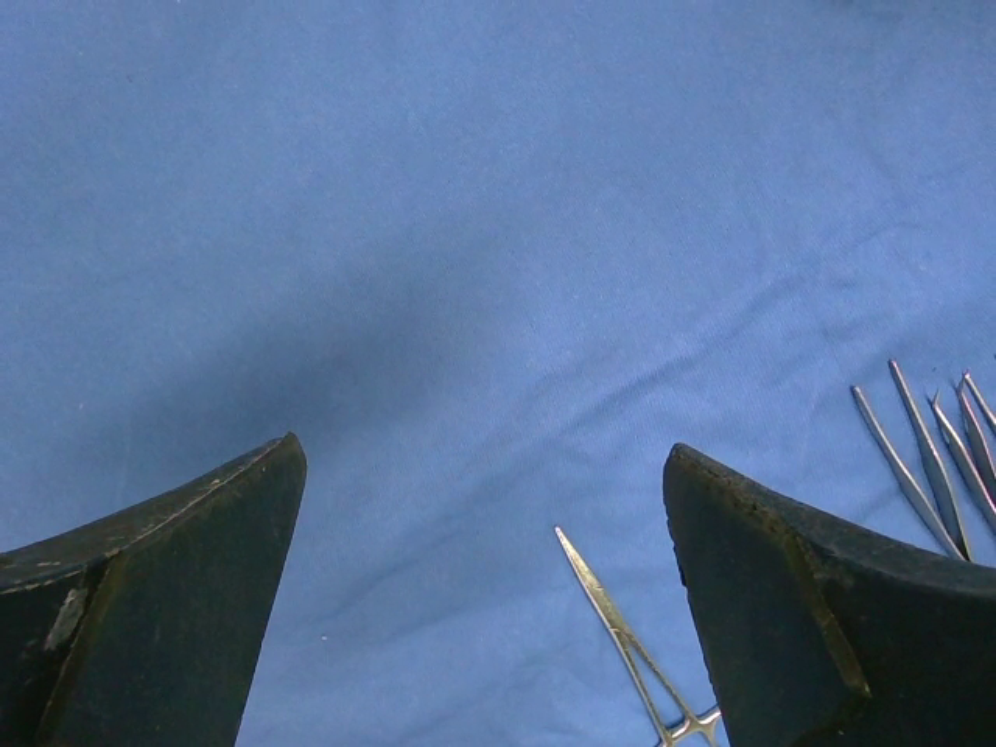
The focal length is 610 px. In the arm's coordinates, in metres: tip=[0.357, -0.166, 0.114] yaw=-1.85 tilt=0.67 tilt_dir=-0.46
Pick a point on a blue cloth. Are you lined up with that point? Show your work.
Blue cloth: at (500, 249)
Going straight down, the gripper lands at: (448, 376)
Error right in the image ≈ 0.020 m
Error up in the image ≈ 0.049 m
Image right, in the arm's axes = (cos(yaw), sin(yaw)) = (cos(-1.85), sin(-1.85)) = (-0.276, -0.961)
Image up, in the arm's axes = (-sin(yaw), cos(yaw)) = (0.961, -0.276)
Move = error right · image right + error up · image up = 0.020 · (-0.276, -0.961) + 0.049 · (0.961, -0.276) = (0.042, -0.033) m
New position = tip + move = (0.357, -0.166) + (0.042, -0.033) = (0.399, -0.199) m
Distance to move = √(0.042² + (-0.033)²) = 0.053 m
Lined up (within 0.02 m)? 0.053 ≥ 0.02, so no
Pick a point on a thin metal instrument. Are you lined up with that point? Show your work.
Thin metal instrument: at (693, 724)
Going straight down, the gripper lands at: (448, 376)
Error right in the image ≈ 0.115 m
Error up in the image ≈ -0.174 m
Image right, in the arm's axes = (cos(yaw), sin(yaw)) = (cos(-1.85), sin(-1.85)) = (-0.276, -0.961)
Image up, in the arm's axes = (-sin(yaw), cos(yaw)) = (0.961, -0.276)
Move = error right · image right + error up · image up = 0.115 · (-0.276, -0.961) + (-0.174) · (0.961, -0.276) = (-0.199, -0.062) m
New position = tip + move = (0.357, -0.166) + (-0.199, -0.062) = (0.158, -0.228) m
Distance to move = √((-0.199)² + (-0.062)²) = 0.208 m
Lined up (within 0.02 m)? 0.208 ≥ 0.02, so no
